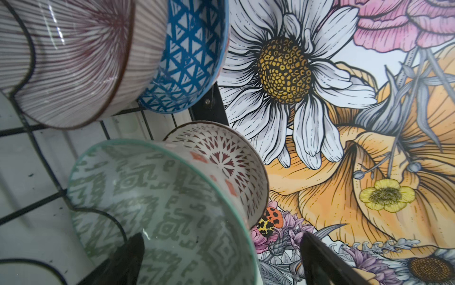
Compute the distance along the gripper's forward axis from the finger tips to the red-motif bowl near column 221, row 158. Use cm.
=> 10.0 cm
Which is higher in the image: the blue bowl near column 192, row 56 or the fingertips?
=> The blue bowl near column 192, row 56
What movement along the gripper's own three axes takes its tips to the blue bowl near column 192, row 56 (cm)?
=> Left: 2.9 cm, up: 9.5 cm, forward: 12.1 cm
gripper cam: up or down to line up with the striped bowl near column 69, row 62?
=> Up
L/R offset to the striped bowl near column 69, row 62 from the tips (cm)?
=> Left: 9.7 cm
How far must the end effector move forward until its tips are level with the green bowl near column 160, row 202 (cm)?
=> 4.3 cm
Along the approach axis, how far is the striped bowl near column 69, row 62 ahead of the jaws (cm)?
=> 5.5 cm
